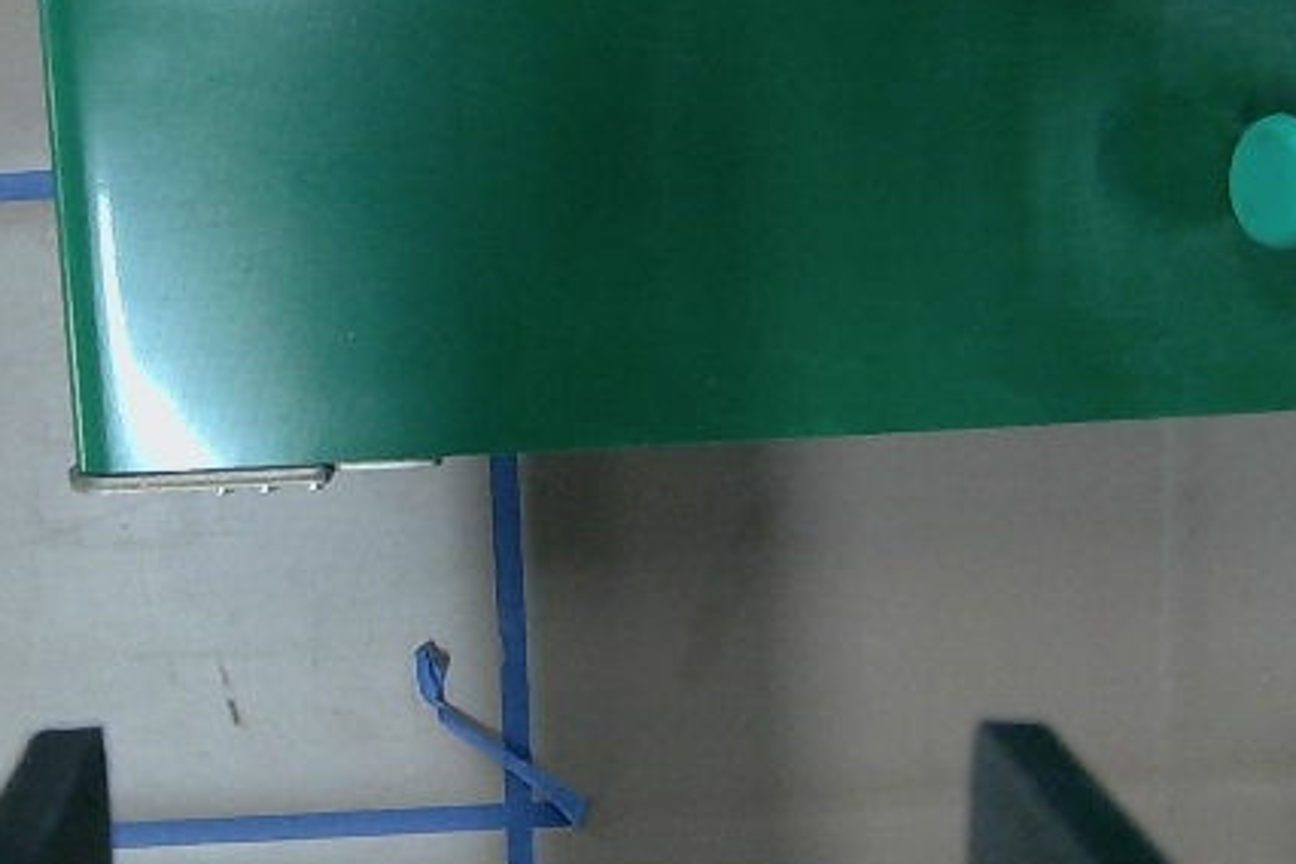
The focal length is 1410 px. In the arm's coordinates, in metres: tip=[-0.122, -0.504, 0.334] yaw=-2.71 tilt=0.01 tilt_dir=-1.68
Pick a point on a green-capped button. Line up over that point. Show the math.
Green-capped button: at (1276, 181)
Spot straight below the gripper: (474, 340)
Error right in the image ≈ 0.230 m
Error up in the image ≈ 0.047 m
Image right, in the arm's axes = (cos(yaw), sin(yaw)) = (cos(-2.71), sin(-2.71)) = (-0.908, -0.418)
Image up, in the arm's axes = (-sin(yaw), cos(yaw)) = (0.418, -0.908)
Move = error right × image right + error up × image up = 0.230 × (-0.908, -0.418) + 0.047 × (0.418, -0.908) = (-0.189, -0.139) m
Target = tip + move = (-0.122, -0.504) + (-0.189, -0.139) = (-0.311, -0.643) m
Length of the move = √((-0.189)² + (-0.139)²) = 0.235 m
Already lined up (within 0.02 m)? 0.235 ≥ 0.02, so no
